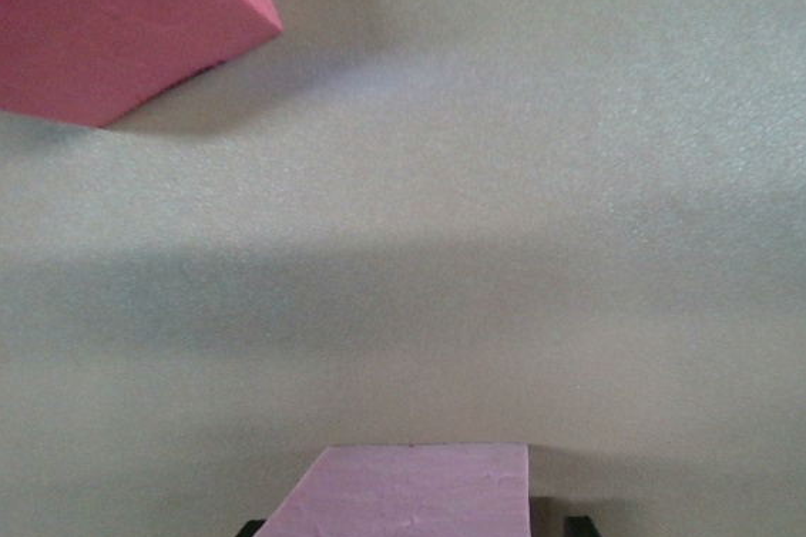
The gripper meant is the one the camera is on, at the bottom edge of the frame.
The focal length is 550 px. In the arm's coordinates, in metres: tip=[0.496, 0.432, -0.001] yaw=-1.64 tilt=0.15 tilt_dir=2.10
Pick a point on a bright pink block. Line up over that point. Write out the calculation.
Bright pink block: at (86, 50)
Spot straight below the gripper: (422, 525)
Error right in the image ≈ -0.061 m
Error up in the image ≈ 0.126 m
Image right, in the arm's axes = (cos(yaw), sin(yaw)) = (cos(-1.64), sin(-1.64)) = (-0.069, -0.998)
Image up, in the arm's axes = (-sin(yaw), cos(yaw)) = (0.998, -0.069)
Move = error right × image right + error up × image up = -0.061 × (-0.069, -0.998) + 0.126 × (0.998, -0.069) = (0.130, 0.052) m
New position = tip + move = (0.496, 0.432) + (0.130, 0.052) = (0.626, 0.484) m
Distance to move = √(0.130² + 0.052²) = 0.140 m
Lined up before moving (within 0.02 m)? 0.140 ≥ 0.02, so no
